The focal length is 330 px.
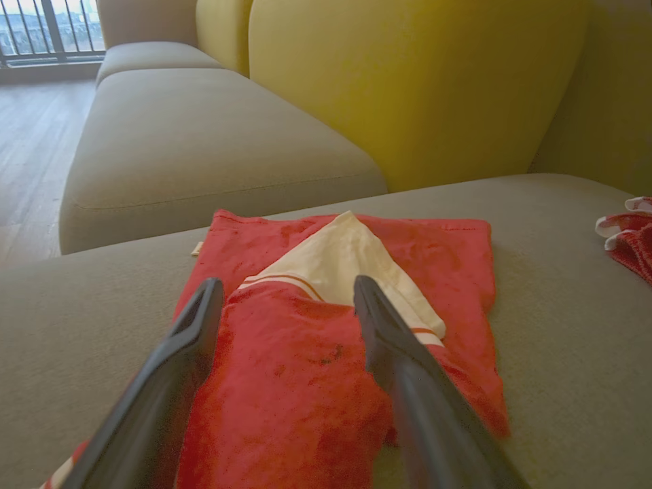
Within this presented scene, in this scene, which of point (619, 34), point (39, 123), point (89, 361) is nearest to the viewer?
point (89, 361)

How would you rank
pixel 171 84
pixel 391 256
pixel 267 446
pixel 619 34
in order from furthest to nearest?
pixel 171 84 → pixel 619 34 → pixel 391 256 → pixel 267 446

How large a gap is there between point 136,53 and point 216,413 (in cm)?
203.1

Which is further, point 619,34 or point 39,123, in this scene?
point 39,123

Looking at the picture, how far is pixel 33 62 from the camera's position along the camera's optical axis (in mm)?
2701

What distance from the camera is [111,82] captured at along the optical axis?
1.07 metres

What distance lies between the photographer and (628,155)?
2.007 ft

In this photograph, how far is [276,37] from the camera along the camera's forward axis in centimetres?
110.2

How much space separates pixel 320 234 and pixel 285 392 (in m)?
0.15

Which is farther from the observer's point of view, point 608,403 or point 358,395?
point 608,403

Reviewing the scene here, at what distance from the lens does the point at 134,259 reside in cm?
28.8

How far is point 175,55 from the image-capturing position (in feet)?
5.27

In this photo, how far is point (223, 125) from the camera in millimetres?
681

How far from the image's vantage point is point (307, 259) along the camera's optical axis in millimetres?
251

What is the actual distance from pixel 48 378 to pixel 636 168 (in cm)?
83.9

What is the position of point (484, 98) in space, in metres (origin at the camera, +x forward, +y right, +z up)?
(0.612, 0.272, 0.252)

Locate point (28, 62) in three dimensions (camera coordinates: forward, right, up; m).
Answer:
(2.685, -2.675, 1.669)

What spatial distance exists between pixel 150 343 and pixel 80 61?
3.83 metres

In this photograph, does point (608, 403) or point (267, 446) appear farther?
point (608, 403)

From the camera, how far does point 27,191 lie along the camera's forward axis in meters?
1.11

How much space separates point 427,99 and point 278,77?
68.6cm

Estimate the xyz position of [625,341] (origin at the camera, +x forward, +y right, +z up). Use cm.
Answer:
(25.6, 21.8, -7.1)

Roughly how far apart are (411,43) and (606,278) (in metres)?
0.49
